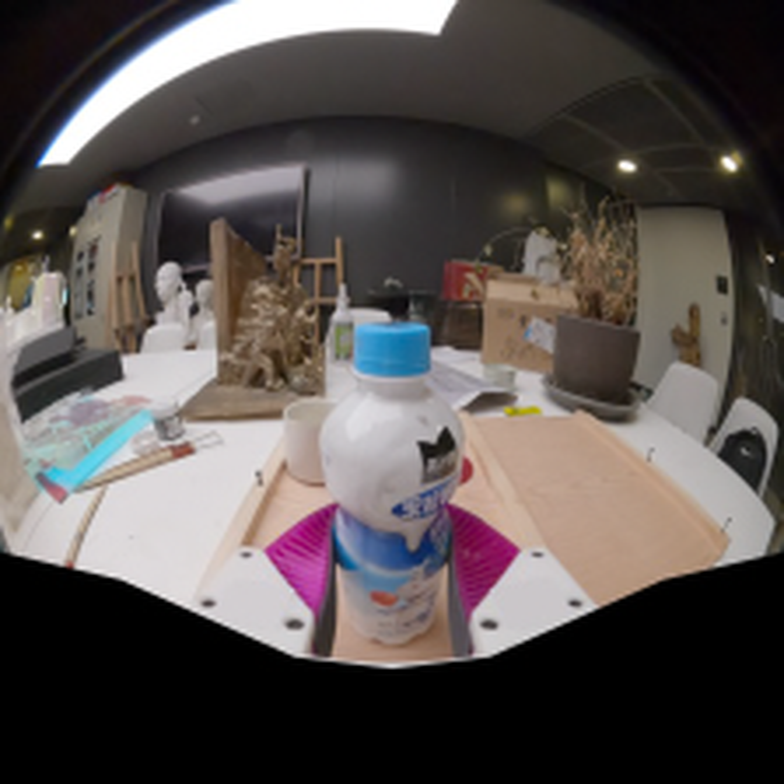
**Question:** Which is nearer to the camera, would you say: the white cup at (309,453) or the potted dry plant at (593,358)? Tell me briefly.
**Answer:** Going with the white cup.

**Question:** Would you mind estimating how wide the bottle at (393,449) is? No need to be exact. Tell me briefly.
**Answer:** Close to 44 mm.

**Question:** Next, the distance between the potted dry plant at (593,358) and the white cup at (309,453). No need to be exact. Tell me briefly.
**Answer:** Roughly 573 mm.

